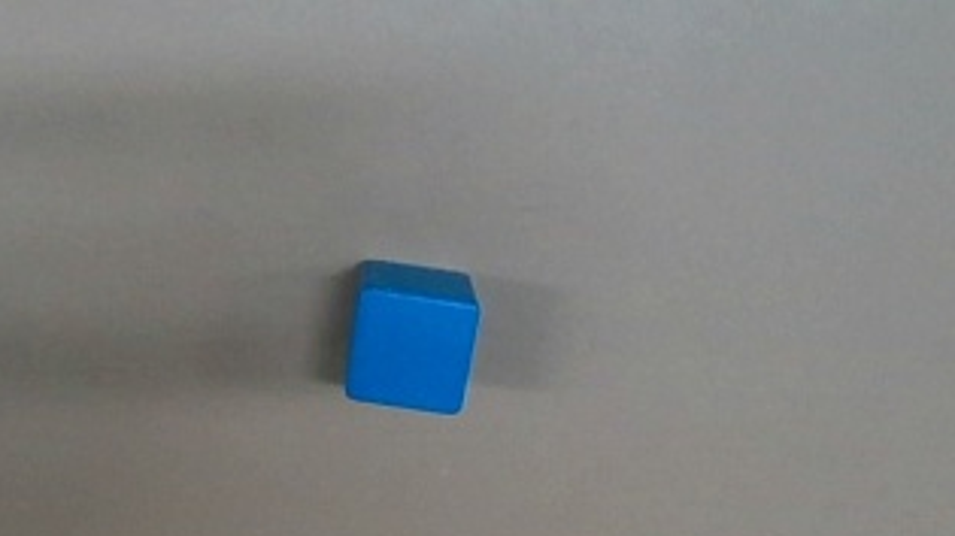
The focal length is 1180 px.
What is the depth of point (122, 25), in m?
0.493
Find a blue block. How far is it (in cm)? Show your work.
Location: (419, 313)
Opposite edges: (355, 328), (475, 347)
Apparent size = sqrt((475 - 355)^2 + (347 - 328)^2) = 121 px
Real size ≈ 5.0 cm
Distance = focal length * real size / apparent size = 1180 * 5.0 / 121 = 48.8 cm
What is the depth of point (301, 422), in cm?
54.7
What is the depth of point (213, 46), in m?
0.495
